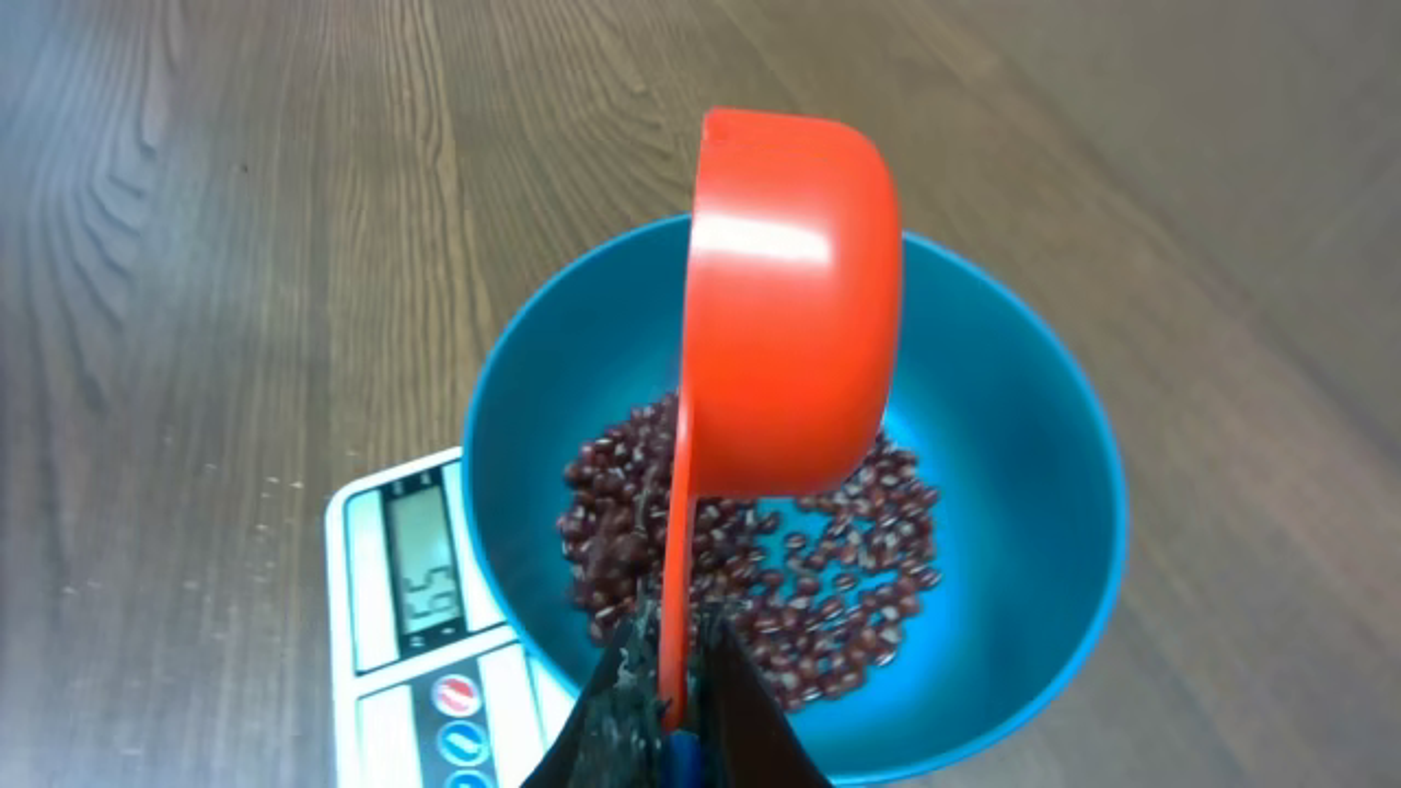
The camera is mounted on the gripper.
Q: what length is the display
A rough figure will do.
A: 49 mm
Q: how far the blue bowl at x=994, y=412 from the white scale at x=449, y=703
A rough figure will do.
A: 192 mm
